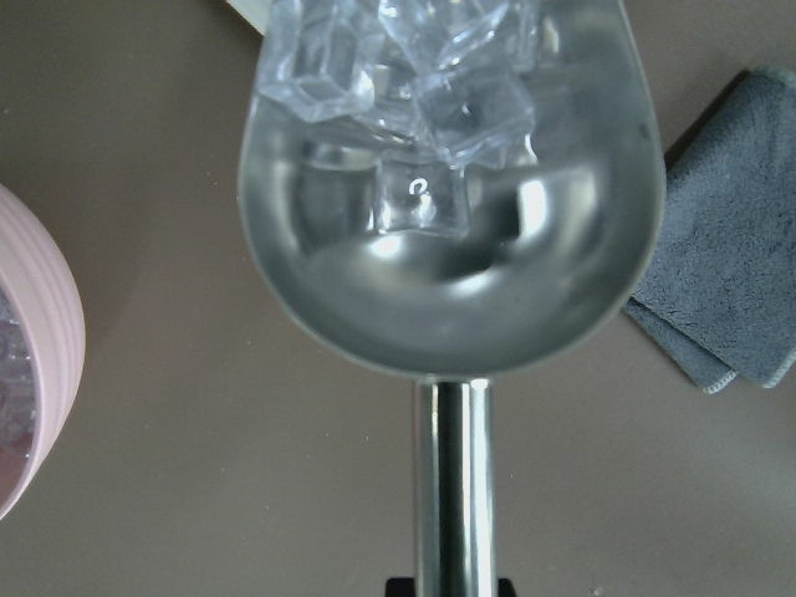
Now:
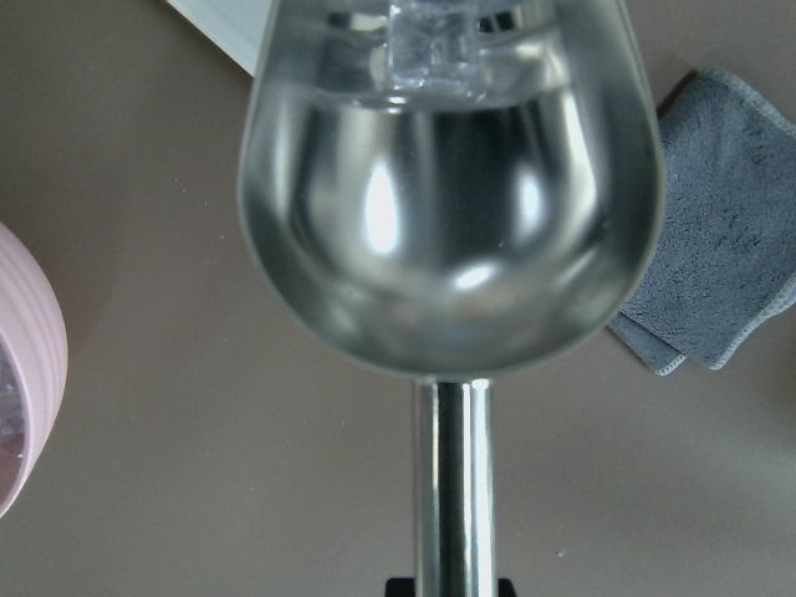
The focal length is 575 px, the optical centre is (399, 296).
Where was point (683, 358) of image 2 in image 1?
[733, 375]
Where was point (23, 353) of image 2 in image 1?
[39, 336]
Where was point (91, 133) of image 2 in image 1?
[123, 122]
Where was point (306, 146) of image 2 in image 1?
moved
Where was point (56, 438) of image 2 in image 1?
[64, 445]
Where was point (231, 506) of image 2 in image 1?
[244, 526]
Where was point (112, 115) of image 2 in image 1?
[146, 103]
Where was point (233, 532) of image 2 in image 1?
[244, 556]
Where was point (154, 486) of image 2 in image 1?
[164, 502]
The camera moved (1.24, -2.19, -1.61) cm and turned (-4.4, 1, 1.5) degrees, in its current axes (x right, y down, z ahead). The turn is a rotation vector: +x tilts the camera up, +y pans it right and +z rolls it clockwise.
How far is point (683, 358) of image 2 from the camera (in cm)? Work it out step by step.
In image 1: (733, 375)
Lens distortion: small
Without the rotation = (733, 375) rotated by (4.4, -1, -1.5) degrees = (719, 321)
Parallax in y = 321 - 358 = -37 px
Pixels from centre = 321 - 296 = 25 px
Depth = (focal length × move down - pixels from centre × move ahead) / parallax = (575 × (-2.19) - 25 × (-1.61)) / (-37) = (-1259.25 - (-40.25)) / (-37) = -1219 / (-37) = 32.9 cm
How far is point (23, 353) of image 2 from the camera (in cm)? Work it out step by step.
In image 1: (39, 336)
Lens distortion: small
Without the rotation = (39, 336) rotated by (4.4, -1, -1.5) degrees = (27, 302)
Parallax in y = 302 - 353 = -51 px
Pixels from centre = 302 - 296 = 6 px
Depth = (focal length × move down - pixels from centre × move ahead) / parallax = (575 × (-2.19) - 6 × (-1.61)) / (-51) = (-1259.25 - (-9.66)) / (-51) = -1249.59 / (-51) = 24.5 cm
